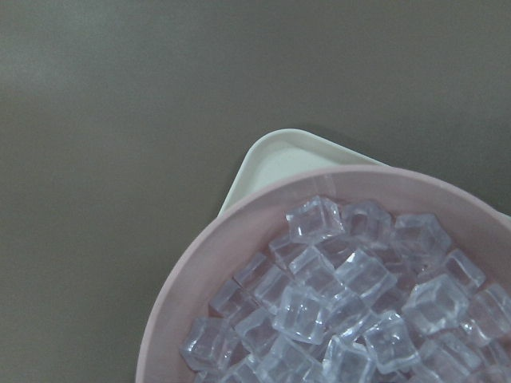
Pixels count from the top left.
> How about the ice at (x=435, y=306), does it exceed 5 cm across? (yes/no)
No.
> Tell me the distance from the viewpoint to the ice at (x=435, y=306).
19.8 cm.
